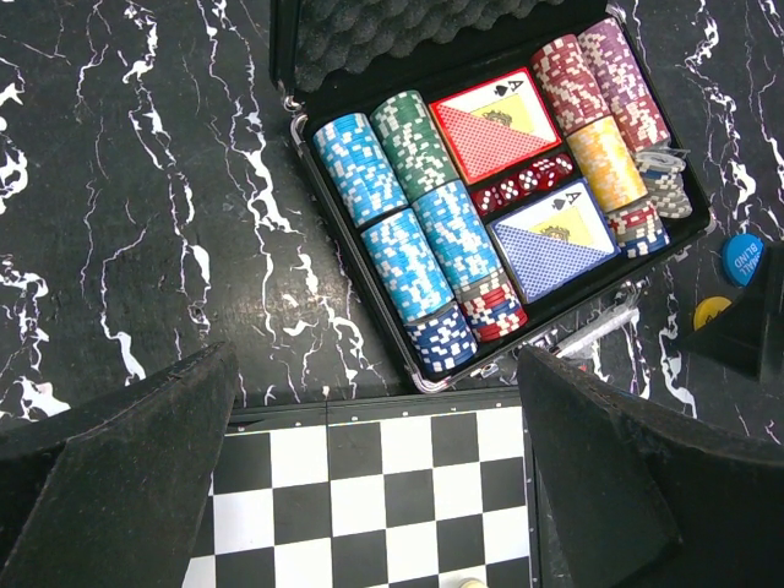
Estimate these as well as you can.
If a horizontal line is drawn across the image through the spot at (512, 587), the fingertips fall above it.
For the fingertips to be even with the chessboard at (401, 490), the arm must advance 0.026 meters.
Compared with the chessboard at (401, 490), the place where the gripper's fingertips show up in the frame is higher.
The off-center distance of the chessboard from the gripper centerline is 0.014 meters to the right.
